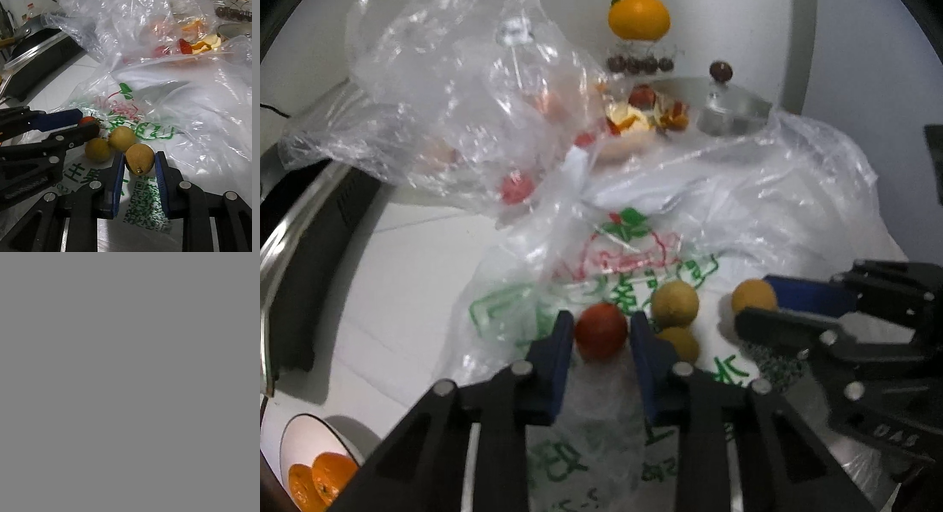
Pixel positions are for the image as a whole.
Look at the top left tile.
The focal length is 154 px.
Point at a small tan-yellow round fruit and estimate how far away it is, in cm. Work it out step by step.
Location: (140, 158)
Opposite edges: (139, 143), (139, 176)
Apparent span = 176 - 143 = 33 px
True span: about 2.6 cm
Distance from the camera = focal length * true span / apparent span = 154 * 2.6 / 33 = 12.1 cm
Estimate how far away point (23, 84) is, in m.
0.274
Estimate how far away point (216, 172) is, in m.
0.111
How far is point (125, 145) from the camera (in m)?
0.146
